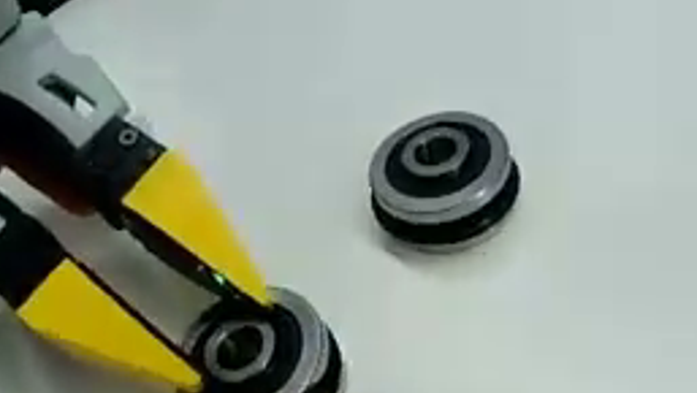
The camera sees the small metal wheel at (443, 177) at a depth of 15.1 centimetres.
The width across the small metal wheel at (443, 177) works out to 4.1 centimetres.
